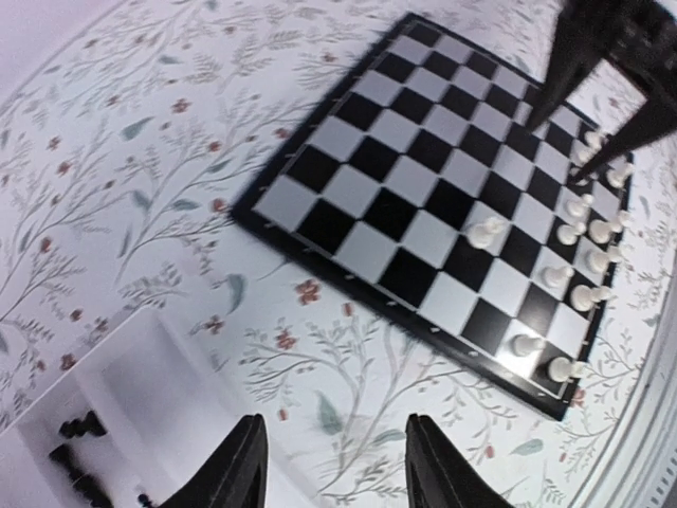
Q: Determine whether point (257,446) or point (125,245) is closer to the camera.
A: Point (257,446)
Q: distance from camera to point (250,198)?
A: 24.2 cm
Q: What distance is point (357,105) from the camera at?
A: 27.0 cm
